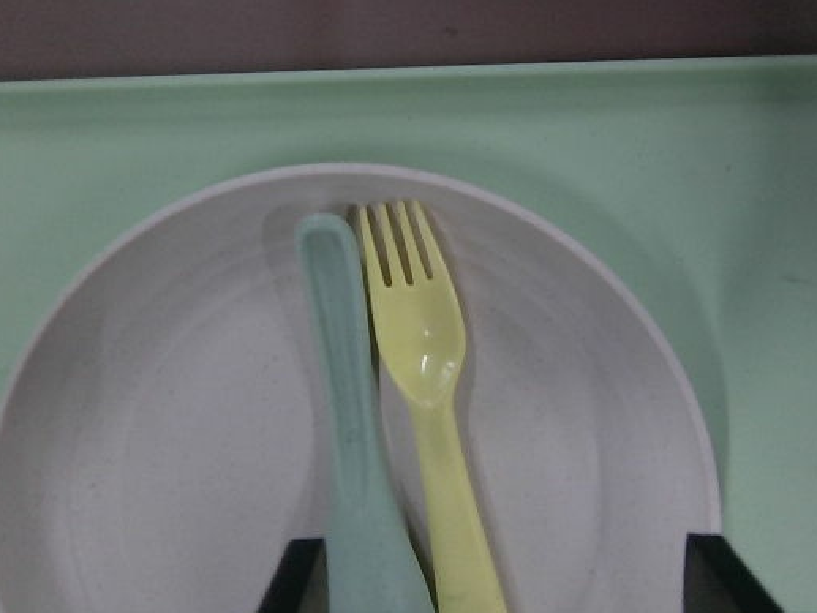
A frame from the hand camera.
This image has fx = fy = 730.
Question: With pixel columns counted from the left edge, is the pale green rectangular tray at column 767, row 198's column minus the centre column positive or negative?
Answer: positive

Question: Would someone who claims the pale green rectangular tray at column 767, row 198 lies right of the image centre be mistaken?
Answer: no

